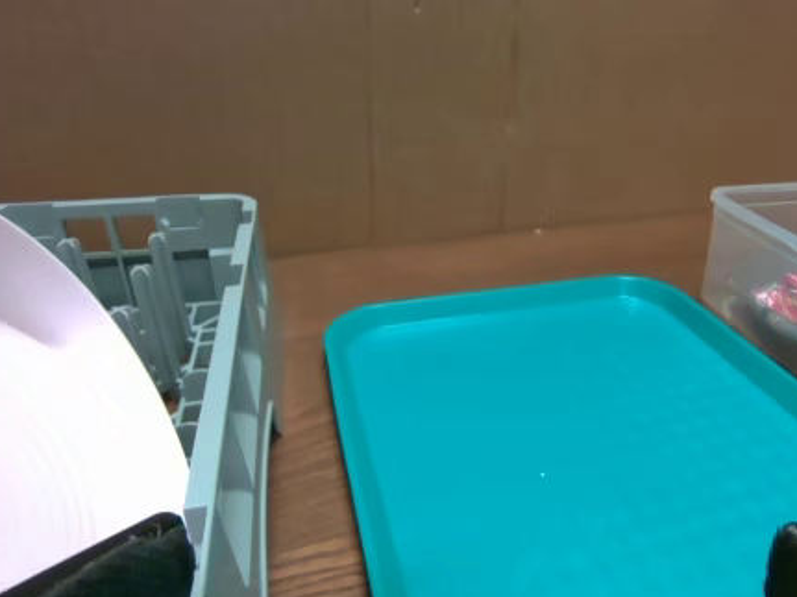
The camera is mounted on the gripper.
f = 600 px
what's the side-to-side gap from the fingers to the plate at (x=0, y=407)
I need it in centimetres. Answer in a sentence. Measured sideways from the fingers, the position of the plate at (x=0, y=407) is 15.4cm to the left.
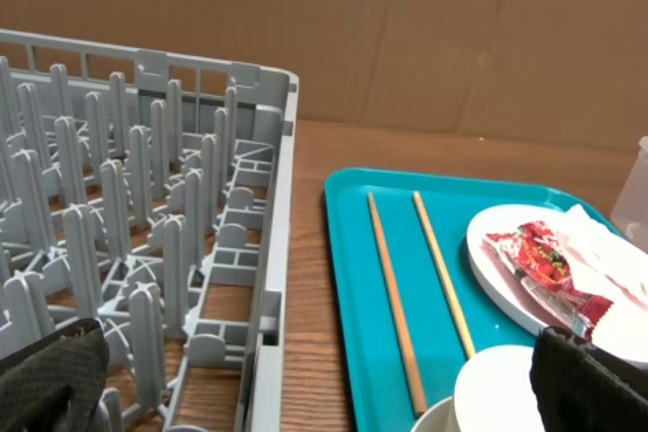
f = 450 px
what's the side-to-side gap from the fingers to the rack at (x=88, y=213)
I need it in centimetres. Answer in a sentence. Measured sideways from the fingers, the position of the rack at (x=88, y=213) is 12.3cm to the left.
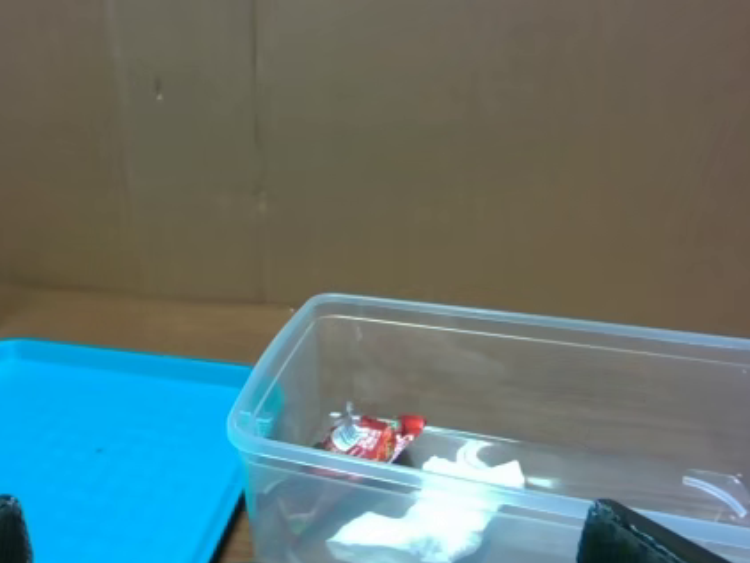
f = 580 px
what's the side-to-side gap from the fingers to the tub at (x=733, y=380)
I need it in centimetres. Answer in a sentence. Measured sideways from the fingers, the position of the tub at (x=733, y=380) is 26.7cm to the right.
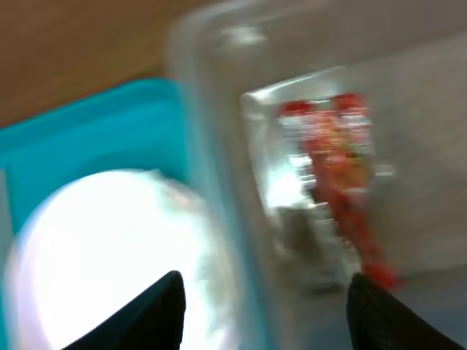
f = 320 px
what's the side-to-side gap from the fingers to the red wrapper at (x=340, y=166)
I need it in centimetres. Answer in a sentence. Measured sideways from the fingers, the position of the red wrapper at (x=340, y=166) is 4.8cm to the right.
